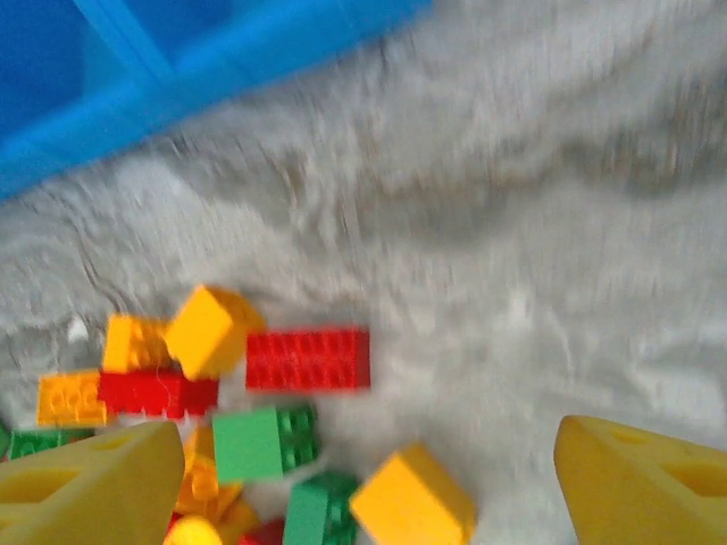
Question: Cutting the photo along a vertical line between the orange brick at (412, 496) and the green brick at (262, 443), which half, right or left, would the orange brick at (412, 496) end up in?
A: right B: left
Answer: A: right

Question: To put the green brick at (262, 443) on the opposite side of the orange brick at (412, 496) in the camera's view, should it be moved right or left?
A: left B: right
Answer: B: right

